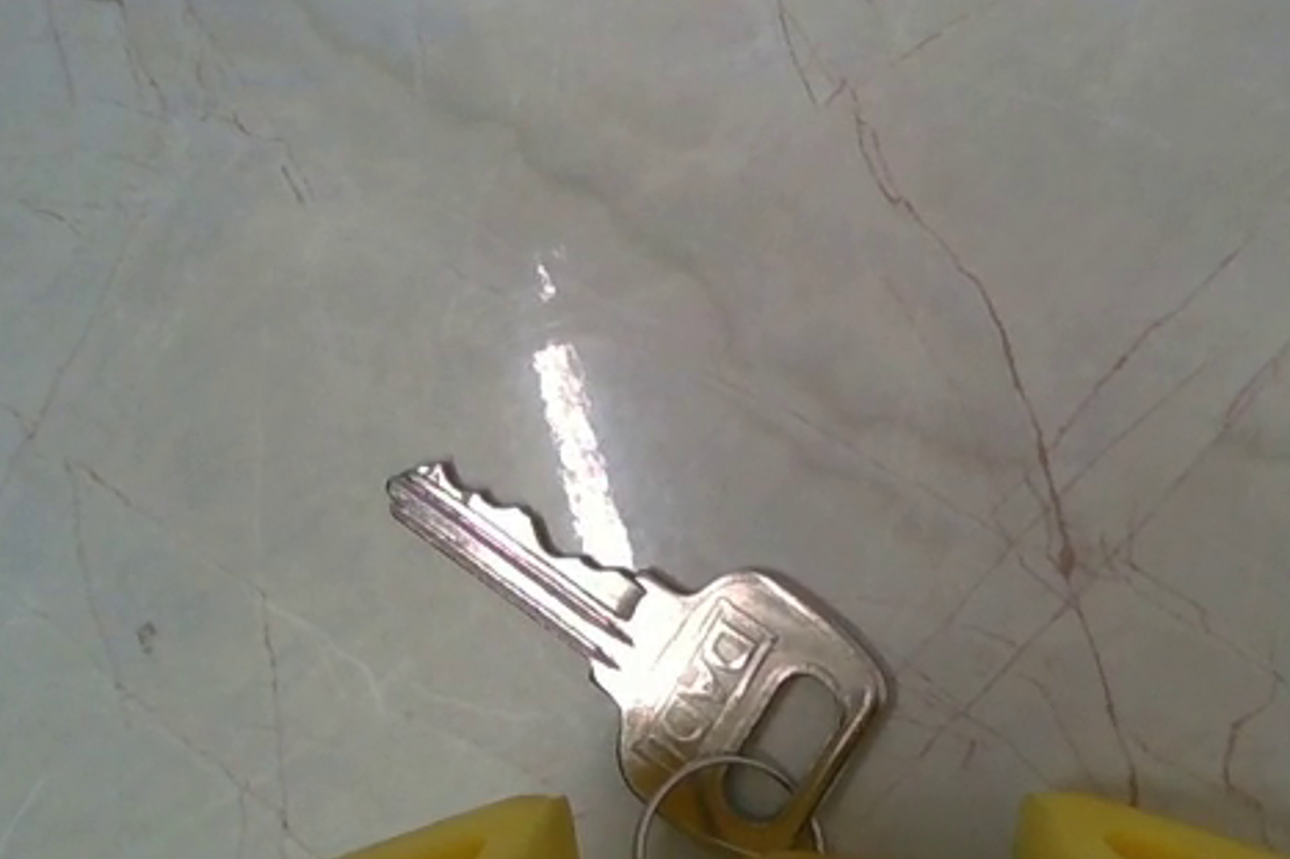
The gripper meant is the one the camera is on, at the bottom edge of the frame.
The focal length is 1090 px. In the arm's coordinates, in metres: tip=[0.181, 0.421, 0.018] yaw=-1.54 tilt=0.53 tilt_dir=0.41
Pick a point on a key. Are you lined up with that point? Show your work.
Key: at (691, 661)
Spot straight below the gripper: (802, 835)
Offset right in the picture: about -0.011 m
Offset up in the picture: about 0.015 m
Picture right, in the arm's axes = (cos(yaw), sin(yaw)) = (cos(-1.54), sin(-1.54)) = (0.031, -1.000)
Picture up, in the arm's axes = (-sin(yaw), cos(yaw)) = (1.000, 0.031)
Move = offset right * picture right + offset up * picture up = -0.011 * (0.031, -1.000) + 0.015 * (1.000, 0.031) = (0.015, 0.011) m
New position = tip + move = (0.181, 0.421) + (0.015, 0.011) = (0.196, 0.432) m
Distance to move = sqrt(0.015^2 + 0.011^2) = 0.019 m
Lined up (within 0.02 m)? 0.019 < 0.02, so yes
